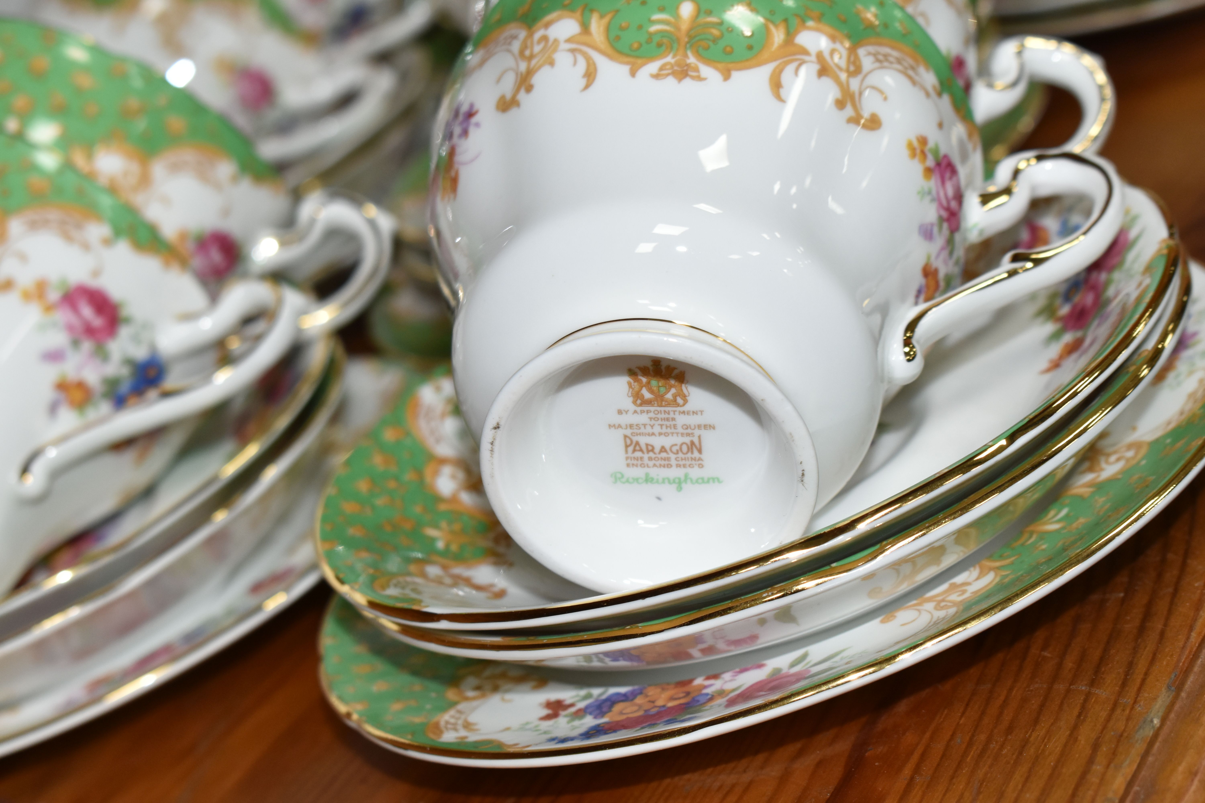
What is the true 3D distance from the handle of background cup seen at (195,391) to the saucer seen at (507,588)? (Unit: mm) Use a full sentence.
The segment joining the handle of background cup seen at (195,391) and the saucer seen at (507,588) has a length of 66 mm.
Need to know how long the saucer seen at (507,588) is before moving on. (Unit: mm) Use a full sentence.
The longest side of the saucer seen at (507,588) is approximately 133 mm.
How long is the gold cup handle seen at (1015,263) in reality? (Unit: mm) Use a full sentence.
The longest side of the gold cup handle seen at (1015,263) is approximately 42 mm.
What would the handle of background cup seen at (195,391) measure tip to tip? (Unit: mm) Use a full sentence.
The actual length of the handle of background cup seen at (195,391) is close to 58 mm.
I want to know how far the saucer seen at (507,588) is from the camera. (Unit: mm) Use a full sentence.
The saucer seen at (507,588) is at a depth of 256 mm.
